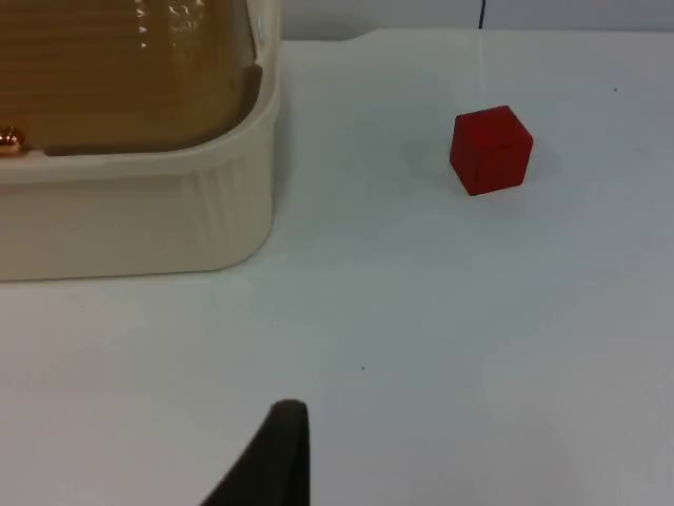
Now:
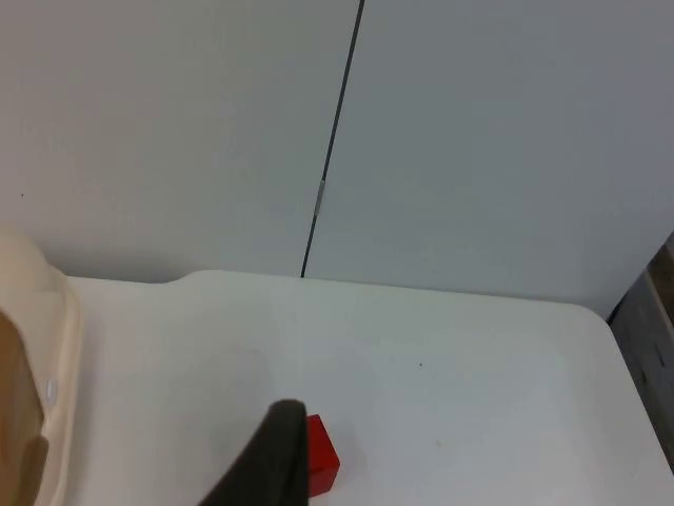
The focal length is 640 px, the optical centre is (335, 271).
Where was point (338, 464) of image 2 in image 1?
[531, 143]
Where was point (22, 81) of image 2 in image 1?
out of view
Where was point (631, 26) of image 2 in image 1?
out of view
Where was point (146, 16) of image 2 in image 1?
out of view
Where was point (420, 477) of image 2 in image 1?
[620, 175]
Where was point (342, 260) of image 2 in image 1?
[524, 0]
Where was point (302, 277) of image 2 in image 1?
[480, 28]
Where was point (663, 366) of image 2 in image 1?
out of view
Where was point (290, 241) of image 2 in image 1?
out of view
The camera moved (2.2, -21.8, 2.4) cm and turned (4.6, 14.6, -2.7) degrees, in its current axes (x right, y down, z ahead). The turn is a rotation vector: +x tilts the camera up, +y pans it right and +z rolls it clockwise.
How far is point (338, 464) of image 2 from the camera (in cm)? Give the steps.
Match in image 1: (531, 143)
Lens distortion: small
Corrected for the turn = (531, 143) rotated by (-4.6, -14.6, 2.7) degrees = (365, 205)
Parallax in y = 205 - 464 = -259 px
Pixels from centre = 205 - 271 = -66 px
Depth = (focal length × move down - pixels from centre × move ahead) / parallax = (640 × (-21.8) - (-66) × 2.4) / (-259) = (-13952 - (-158.4)) / (-259) = -13793.6 / (-259) = 53.3 cm
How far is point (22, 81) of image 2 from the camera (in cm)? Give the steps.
Match in image 1: out of view, so can't triangulate
Depth ≈ 53.8 cm
